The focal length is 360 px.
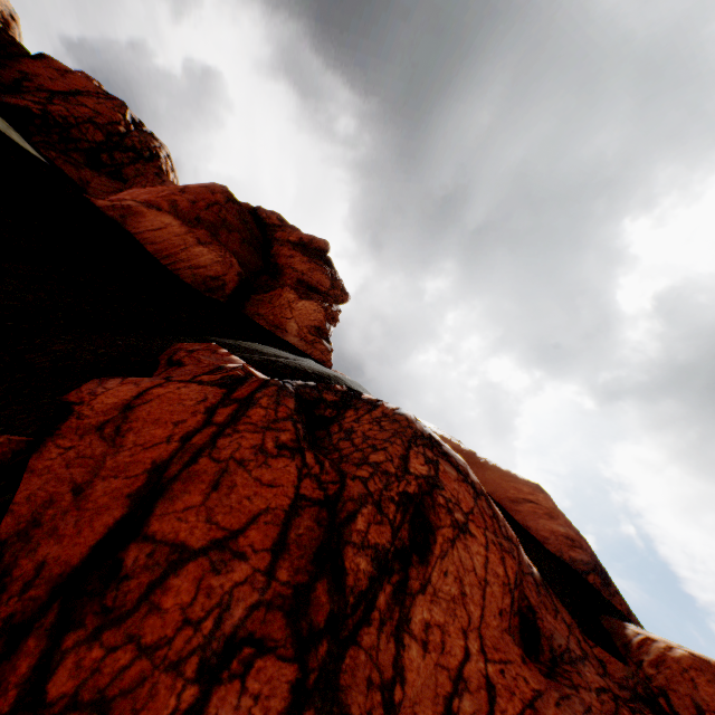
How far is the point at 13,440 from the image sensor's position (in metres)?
3.88

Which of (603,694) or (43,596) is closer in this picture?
(43,596)

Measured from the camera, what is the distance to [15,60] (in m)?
26.6

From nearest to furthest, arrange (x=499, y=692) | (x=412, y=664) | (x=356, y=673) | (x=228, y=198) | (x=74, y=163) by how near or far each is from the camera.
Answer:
(x=356, y=673) → (x=412, y=664) → (x=499, y=692) → (x=228, y=198) → (x=74, y=163)

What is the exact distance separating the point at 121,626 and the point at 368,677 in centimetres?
188

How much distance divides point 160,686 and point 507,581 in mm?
3378

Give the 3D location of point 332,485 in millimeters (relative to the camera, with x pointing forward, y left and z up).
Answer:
(3578, 252, -1280)

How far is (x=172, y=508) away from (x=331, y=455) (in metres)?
1.69

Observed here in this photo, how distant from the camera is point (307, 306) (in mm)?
16078

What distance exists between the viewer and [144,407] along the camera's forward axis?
4453mm

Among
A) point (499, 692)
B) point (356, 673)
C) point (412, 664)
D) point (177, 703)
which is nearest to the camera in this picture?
point (177, 703)

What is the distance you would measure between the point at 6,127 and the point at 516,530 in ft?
89.7

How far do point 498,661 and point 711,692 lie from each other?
9.78 feet

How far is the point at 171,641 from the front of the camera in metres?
2.46

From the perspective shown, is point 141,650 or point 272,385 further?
point 272,385

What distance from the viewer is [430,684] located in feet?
10.1

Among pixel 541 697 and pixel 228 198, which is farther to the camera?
pixel 228 198

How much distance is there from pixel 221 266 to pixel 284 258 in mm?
3803

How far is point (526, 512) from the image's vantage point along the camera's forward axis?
756cm

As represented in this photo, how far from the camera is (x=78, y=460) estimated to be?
3.88m

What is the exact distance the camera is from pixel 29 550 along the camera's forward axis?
10.3 feet

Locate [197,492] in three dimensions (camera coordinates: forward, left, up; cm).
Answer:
(334, 150, -126)

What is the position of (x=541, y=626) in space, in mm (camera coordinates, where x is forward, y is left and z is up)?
(4227, -2173, -3177)
